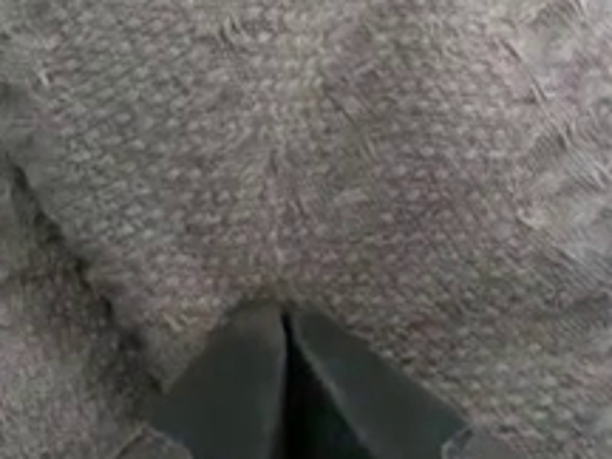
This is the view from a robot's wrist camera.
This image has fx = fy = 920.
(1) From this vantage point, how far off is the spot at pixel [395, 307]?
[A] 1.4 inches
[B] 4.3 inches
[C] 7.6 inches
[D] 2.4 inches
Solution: B
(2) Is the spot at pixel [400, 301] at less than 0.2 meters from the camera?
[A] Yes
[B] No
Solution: A
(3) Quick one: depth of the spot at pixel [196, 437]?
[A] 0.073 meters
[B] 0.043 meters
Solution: A
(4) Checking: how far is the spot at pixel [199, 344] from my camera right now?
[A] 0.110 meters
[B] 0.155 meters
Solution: A
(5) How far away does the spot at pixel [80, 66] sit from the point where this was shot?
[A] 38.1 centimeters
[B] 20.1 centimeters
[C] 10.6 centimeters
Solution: C
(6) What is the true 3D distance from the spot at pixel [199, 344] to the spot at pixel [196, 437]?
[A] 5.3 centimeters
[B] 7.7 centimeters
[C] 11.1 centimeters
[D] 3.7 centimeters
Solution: D
